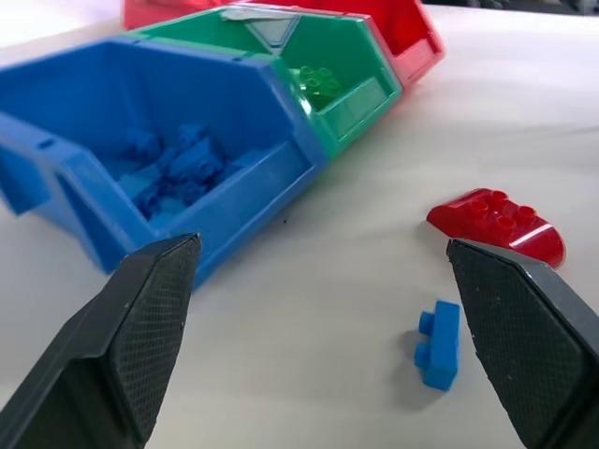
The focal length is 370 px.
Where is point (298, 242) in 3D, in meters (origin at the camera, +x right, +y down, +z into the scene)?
(-0.001, 0.009, 0.211)

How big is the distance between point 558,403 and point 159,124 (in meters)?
0.278

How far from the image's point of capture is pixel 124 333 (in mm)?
60

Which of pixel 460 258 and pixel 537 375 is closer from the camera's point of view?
pixel 537 375

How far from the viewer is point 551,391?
0.063 meters

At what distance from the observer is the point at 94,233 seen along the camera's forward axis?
167 millimetres

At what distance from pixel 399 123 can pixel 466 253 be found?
24.6 centimetres

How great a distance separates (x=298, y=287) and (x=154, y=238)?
0.075m

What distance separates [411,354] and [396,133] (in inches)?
7.90

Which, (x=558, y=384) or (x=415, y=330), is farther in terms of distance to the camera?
(x=415, y=330)

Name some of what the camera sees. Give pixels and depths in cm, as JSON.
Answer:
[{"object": "blue block", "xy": [438, 345], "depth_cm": 14.4}]

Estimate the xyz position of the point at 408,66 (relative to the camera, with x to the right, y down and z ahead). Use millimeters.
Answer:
(94, -138, 317)

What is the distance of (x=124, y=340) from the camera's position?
6.0cm

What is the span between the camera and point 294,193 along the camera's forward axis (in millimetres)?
202

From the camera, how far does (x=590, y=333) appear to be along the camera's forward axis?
5.9cm

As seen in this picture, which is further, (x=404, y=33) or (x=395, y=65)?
(x=404, y=33)

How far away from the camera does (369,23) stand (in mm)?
289

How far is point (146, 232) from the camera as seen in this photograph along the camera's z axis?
14.2cm
